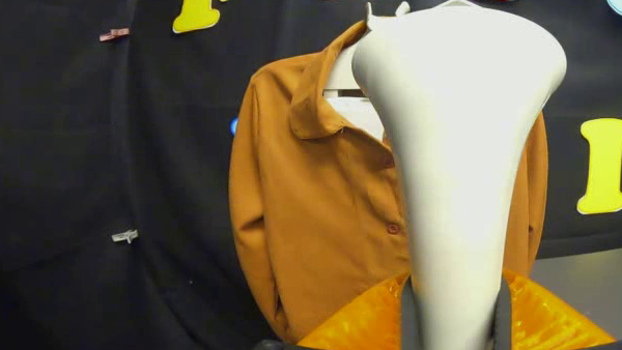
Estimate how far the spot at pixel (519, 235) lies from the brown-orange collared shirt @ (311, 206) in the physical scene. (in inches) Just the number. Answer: 10.5
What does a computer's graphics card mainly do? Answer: A graphics card mainly produces the images that are shown on the screen.
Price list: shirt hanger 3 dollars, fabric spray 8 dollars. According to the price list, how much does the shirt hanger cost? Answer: The shirt hanger costs 3 dollars.
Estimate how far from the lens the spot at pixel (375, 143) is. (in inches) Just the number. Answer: 15.4
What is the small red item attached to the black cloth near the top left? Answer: A small clip
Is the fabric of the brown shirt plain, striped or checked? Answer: Plain
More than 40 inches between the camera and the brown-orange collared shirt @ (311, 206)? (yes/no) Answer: No
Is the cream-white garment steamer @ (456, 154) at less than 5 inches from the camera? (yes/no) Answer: Yes
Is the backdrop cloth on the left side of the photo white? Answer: No
